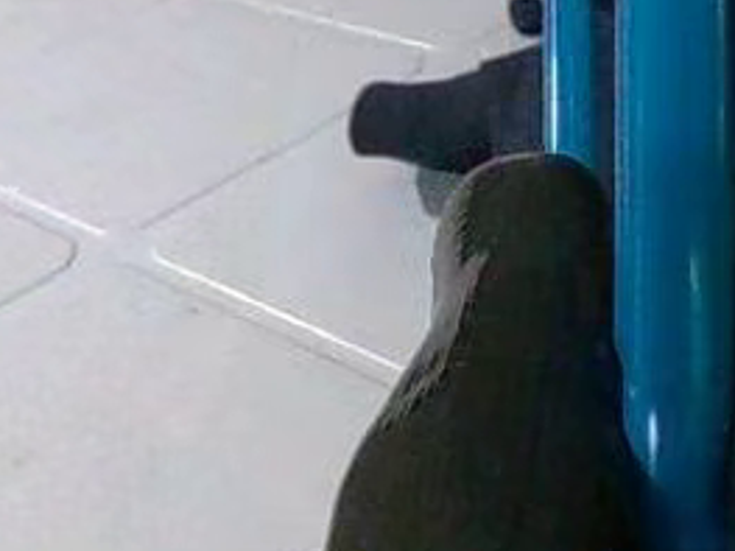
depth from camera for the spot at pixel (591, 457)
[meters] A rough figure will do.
0.06 meters.
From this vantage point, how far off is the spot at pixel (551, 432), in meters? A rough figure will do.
0.06 meters.
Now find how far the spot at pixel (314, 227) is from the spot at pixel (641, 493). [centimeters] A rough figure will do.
23 centimeters.
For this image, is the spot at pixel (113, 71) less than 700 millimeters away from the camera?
Yes.
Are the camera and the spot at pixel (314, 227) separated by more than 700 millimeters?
No.
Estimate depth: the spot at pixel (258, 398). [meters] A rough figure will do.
0.24 meters.
